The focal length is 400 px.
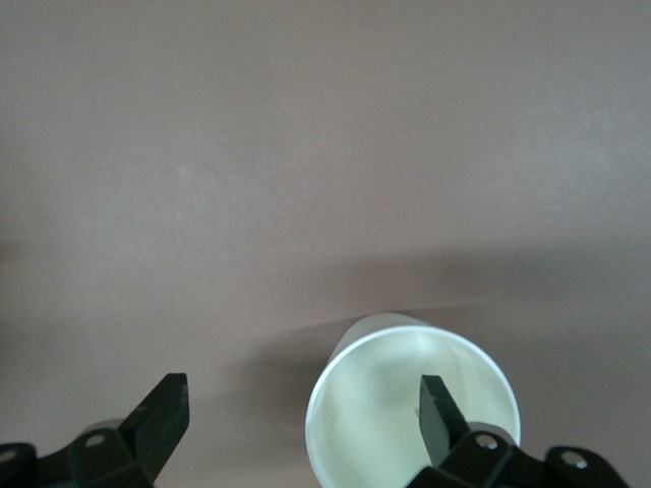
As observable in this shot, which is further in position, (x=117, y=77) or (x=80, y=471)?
(x=117, y=77)

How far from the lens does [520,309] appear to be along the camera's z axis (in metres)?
0.22

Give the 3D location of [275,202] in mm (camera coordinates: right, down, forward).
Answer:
(-30, -26, 225)

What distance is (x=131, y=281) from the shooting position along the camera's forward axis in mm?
227

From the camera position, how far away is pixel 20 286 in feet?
0.75

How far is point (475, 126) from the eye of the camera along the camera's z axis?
22.2cm

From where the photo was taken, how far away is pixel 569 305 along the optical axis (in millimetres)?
222

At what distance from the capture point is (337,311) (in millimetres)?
225

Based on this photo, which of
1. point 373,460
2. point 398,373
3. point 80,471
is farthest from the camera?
point 398,373

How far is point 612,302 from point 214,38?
0.27m

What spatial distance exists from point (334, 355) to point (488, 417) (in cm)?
7.4

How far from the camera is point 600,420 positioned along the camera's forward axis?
222 millimetres

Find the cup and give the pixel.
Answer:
(413,402)

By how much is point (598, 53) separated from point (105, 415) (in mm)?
351

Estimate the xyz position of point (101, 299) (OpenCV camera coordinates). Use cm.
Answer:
(-13.2, 3.0, 22.8)

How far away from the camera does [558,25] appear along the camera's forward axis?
22.0cm

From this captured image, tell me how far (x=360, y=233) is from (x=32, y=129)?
0.20m

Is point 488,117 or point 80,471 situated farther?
point 488,117
